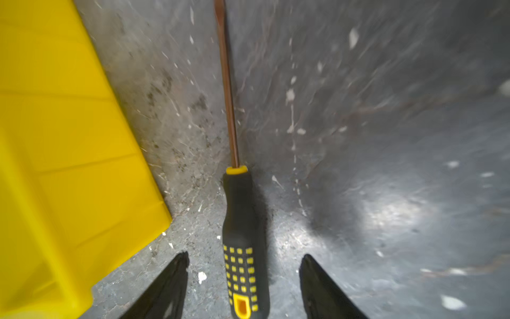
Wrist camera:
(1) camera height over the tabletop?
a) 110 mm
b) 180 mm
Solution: a
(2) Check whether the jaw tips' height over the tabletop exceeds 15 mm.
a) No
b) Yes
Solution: b
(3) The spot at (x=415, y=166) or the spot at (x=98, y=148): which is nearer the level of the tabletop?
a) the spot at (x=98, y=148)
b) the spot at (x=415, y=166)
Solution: b
